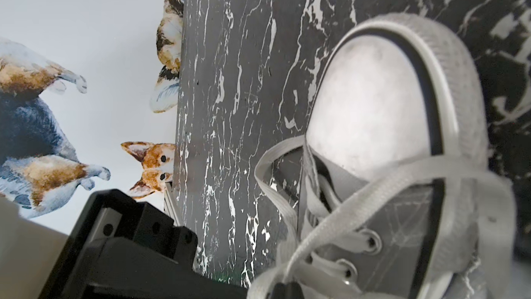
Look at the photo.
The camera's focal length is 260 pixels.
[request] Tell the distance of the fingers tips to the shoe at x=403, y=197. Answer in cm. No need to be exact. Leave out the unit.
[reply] 5
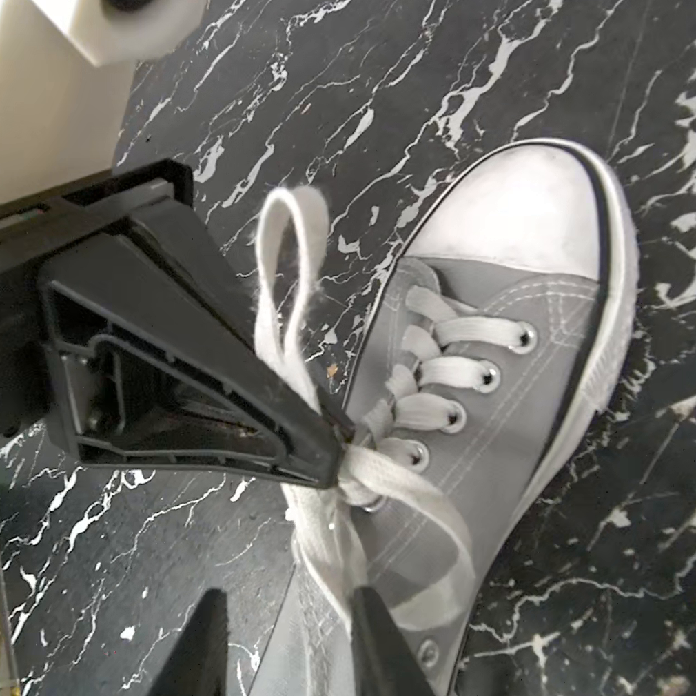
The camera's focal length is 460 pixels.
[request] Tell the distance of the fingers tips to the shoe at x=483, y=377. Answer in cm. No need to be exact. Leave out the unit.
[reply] 8
